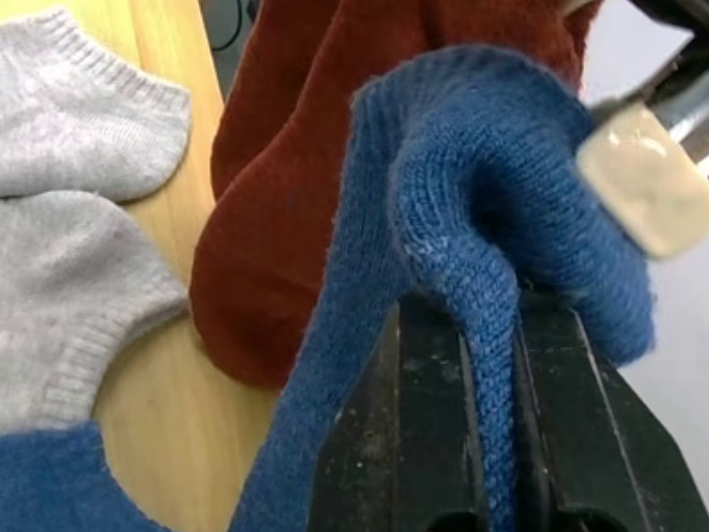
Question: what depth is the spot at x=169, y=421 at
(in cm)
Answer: 23.7 centimetres

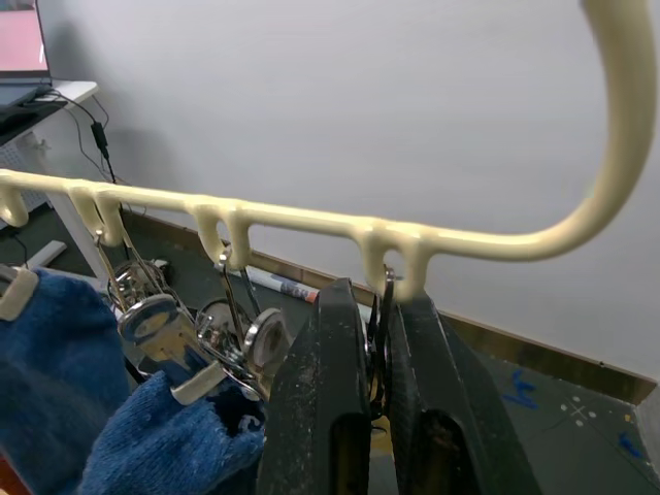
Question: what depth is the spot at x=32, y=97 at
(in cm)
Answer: 93.6 centimetres

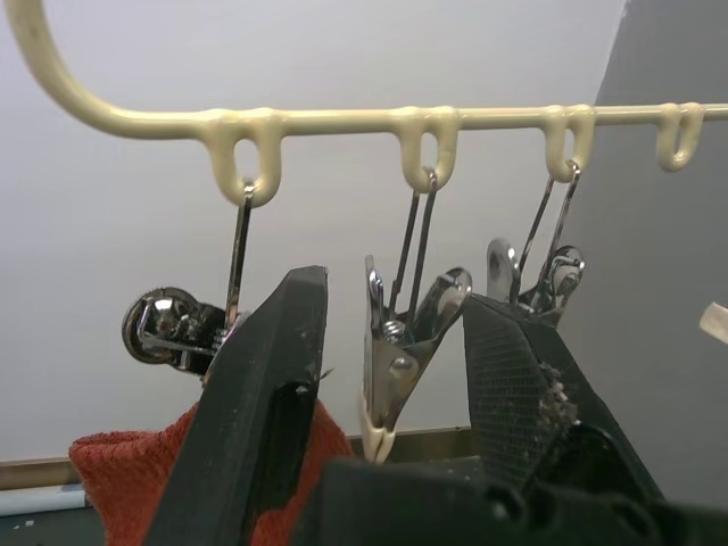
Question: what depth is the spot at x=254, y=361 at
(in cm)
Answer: 6.9 centimetres

